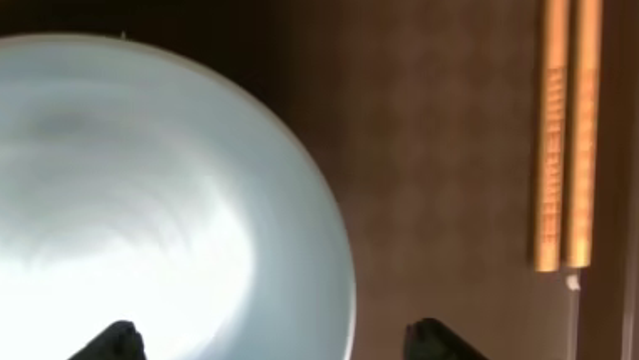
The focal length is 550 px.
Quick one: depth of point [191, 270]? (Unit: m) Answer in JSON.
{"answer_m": 0.155}
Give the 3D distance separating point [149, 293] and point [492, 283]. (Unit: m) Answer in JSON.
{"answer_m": 0.120}
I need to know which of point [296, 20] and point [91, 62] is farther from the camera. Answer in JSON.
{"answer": "point [296, 20]"}
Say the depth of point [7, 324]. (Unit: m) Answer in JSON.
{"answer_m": 0.140}
